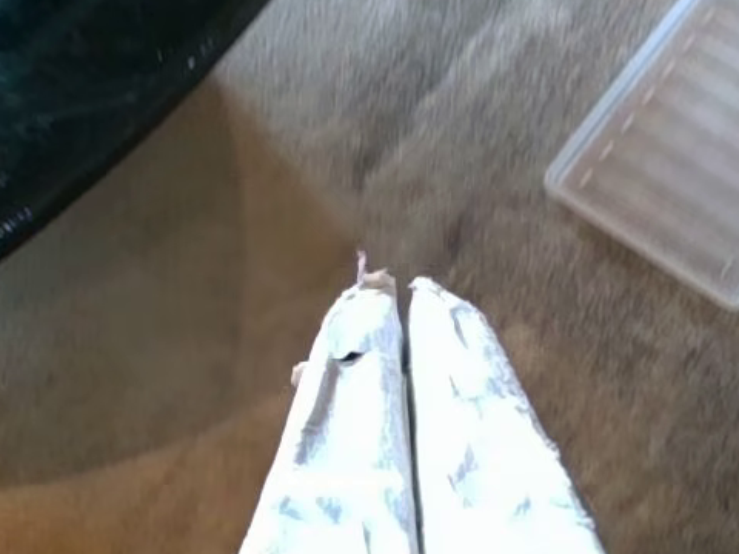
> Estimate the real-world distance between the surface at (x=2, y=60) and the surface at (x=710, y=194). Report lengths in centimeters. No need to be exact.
64 centimeters
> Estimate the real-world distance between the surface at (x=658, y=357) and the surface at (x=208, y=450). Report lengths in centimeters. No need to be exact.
35 centimeters
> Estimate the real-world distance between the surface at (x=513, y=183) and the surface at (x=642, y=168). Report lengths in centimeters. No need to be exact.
11 centimeters
